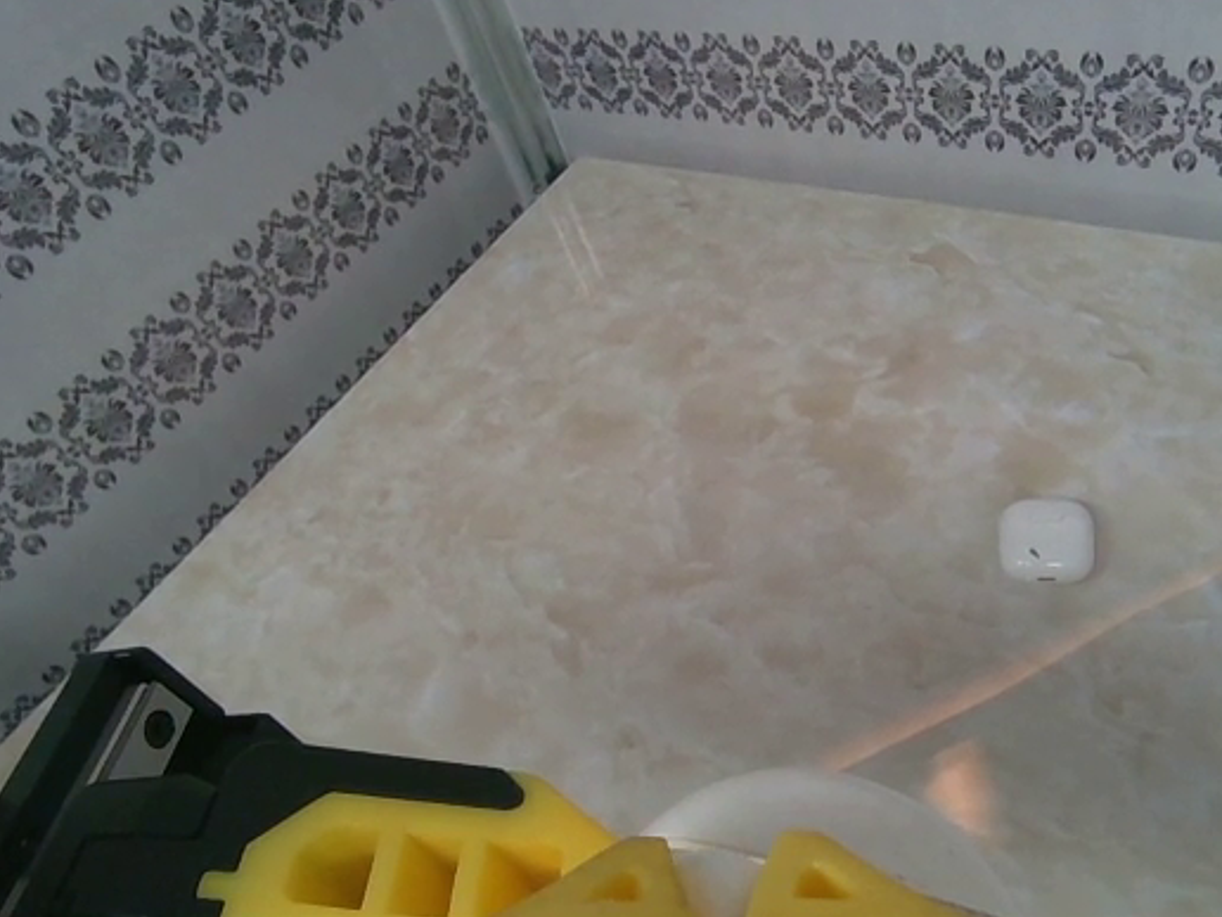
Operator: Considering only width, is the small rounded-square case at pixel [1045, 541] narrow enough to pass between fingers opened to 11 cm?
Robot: yes
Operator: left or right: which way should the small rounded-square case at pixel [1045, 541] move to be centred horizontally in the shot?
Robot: left
